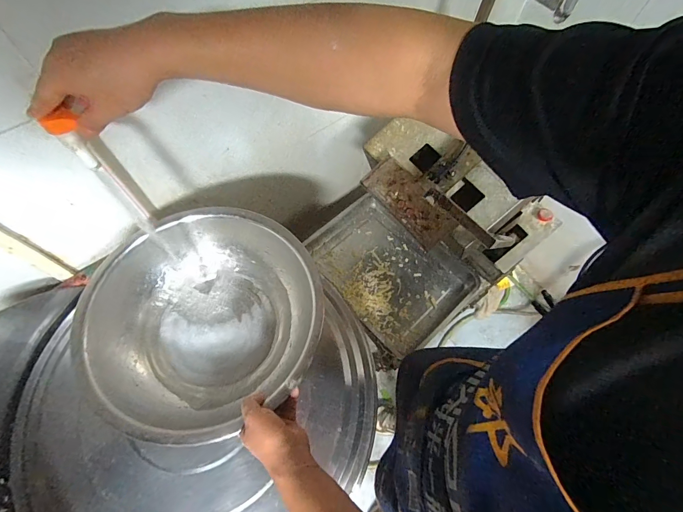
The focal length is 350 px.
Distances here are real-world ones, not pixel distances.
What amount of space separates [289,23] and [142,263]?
0.503m

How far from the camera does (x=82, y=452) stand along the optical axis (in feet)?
1.883

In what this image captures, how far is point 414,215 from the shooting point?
67.9 centimetres

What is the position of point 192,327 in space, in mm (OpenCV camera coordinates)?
(-281, 135, 658)

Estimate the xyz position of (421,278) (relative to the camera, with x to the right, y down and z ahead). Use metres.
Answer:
(0.242, 0.069, 1.053)

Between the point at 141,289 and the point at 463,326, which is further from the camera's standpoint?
the point at 463,326

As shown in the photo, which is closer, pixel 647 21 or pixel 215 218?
pixel 215 218

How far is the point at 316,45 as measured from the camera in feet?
0.966

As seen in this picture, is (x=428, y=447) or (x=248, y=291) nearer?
(x=428, y=447)

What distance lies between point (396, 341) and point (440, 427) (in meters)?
0.497

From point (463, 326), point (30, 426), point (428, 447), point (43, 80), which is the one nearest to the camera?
point (43, 80)

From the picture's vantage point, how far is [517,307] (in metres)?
1.694

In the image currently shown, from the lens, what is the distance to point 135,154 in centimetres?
60.5

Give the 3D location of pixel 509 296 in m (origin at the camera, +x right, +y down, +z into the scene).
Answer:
(0.826, 0.202, 1.713)

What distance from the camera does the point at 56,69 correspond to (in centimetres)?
31.7

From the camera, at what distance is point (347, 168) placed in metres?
1.102

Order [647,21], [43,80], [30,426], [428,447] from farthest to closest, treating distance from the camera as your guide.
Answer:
[647,21], [30,426], [428,447], [43,80]

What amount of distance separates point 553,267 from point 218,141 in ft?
5.029

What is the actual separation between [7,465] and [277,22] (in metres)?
0.809

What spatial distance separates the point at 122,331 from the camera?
1.914 ft

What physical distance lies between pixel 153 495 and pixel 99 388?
0.658 ft

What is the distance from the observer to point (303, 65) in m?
0.303

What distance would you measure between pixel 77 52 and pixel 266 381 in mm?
506
